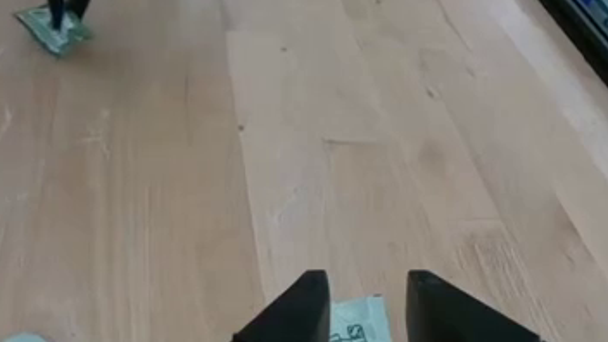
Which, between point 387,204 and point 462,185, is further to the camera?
point 462,185

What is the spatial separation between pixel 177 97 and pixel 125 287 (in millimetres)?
125

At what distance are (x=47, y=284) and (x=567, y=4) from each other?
48.8 cm

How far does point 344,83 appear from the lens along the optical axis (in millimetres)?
365

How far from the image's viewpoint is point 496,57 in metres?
0.438

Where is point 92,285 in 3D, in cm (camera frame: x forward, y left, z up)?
(22.5, 8.6, -4.7)

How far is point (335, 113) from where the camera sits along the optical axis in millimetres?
341

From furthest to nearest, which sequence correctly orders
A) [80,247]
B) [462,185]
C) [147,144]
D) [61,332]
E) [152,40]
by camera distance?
[152,40] > [462,185] > [147,144] > [80,247] > [61,332]

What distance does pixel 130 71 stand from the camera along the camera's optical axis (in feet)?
1.056

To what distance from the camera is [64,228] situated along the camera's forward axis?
24.1 cm

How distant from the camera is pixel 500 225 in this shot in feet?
1.009

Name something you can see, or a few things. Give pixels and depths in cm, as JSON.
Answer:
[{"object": "sachet", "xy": [52, 30], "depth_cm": 31.4}]

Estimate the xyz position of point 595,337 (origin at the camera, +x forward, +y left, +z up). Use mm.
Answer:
(268, -144, -82)

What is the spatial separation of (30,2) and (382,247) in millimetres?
258

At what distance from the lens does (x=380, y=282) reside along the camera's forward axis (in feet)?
0.855

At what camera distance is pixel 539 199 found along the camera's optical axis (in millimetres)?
331

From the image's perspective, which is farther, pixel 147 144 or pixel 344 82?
pixel 344 82

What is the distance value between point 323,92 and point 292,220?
10.9 centimetres
